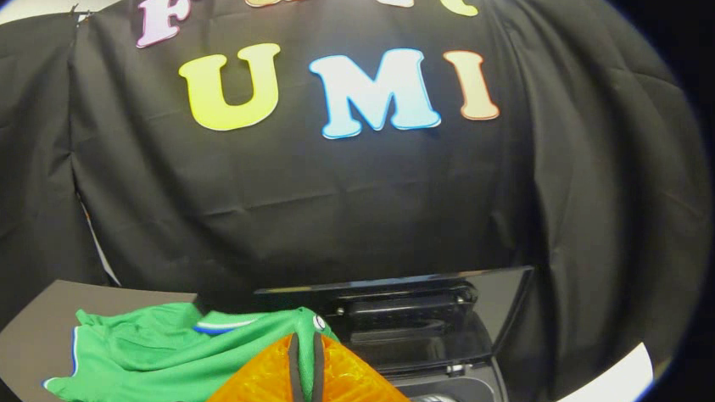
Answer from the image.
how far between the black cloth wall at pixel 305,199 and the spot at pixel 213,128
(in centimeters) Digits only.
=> 40.4
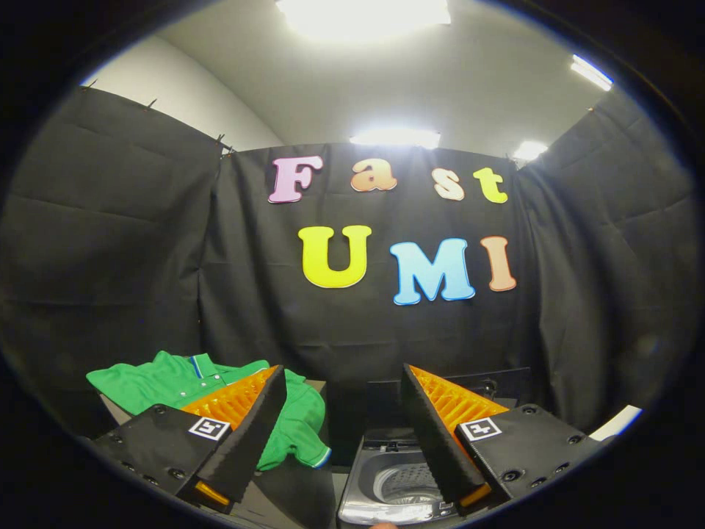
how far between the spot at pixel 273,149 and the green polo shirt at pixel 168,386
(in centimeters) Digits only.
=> 141.1
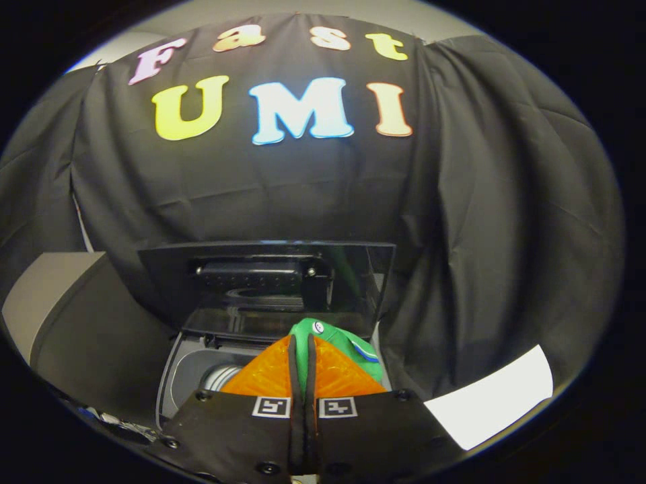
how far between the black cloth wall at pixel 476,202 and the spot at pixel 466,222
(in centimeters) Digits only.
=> 9.4
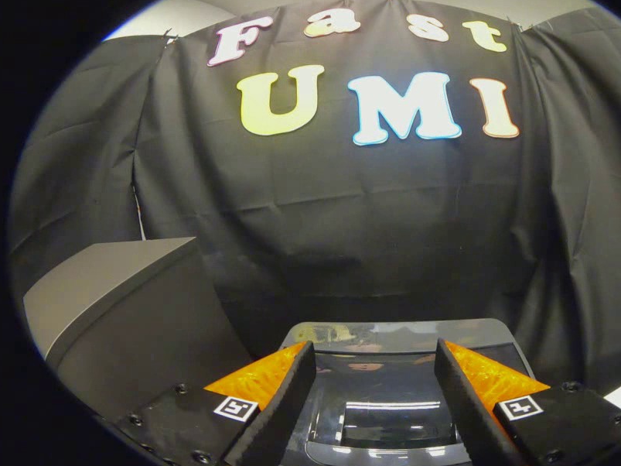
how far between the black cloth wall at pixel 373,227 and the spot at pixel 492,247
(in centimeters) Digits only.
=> 45.4
